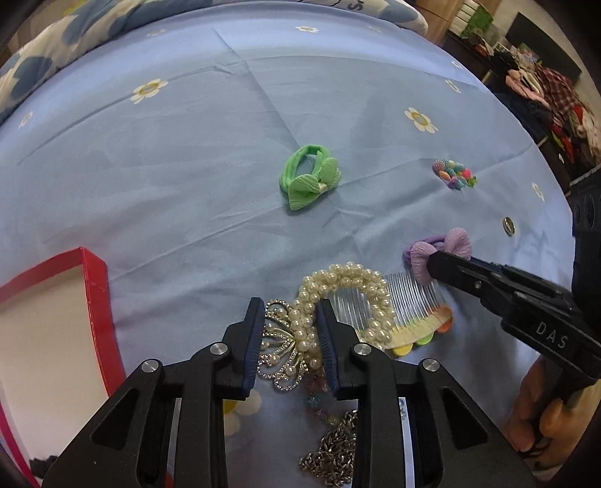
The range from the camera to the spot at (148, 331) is 10.8 centimetres.
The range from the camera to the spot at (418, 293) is 13.6 centimetres.
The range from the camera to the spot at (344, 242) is 14.5 centimetres.
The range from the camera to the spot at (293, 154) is 15.7 centimetres.
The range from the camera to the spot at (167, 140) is 15.8 centimetres.
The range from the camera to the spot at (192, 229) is 13.5 centimetres.
